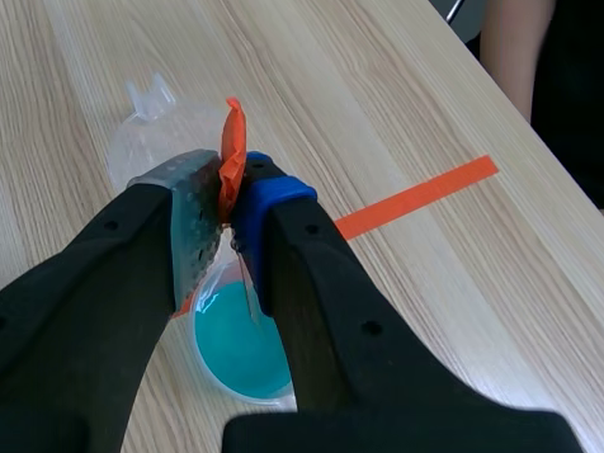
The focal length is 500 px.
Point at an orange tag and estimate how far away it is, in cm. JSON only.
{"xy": [231, 175], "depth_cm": 11.4}
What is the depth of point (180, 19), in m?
0.526
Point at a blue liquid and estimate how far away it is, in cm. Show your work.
Pixel: (242, 352)
Edges: (206, 302), (279, 390)
Apparent size = sqrt((279 - 206)^2 + (390 - 302)^2) = 114 px
True size ≈ 8.2 cm
Depth = focal length * true size / apparent size = 500 * 8.2 / 114 = 36.0 cm
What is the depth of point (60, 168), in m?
0.433
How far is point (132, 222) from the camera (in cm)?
9.0
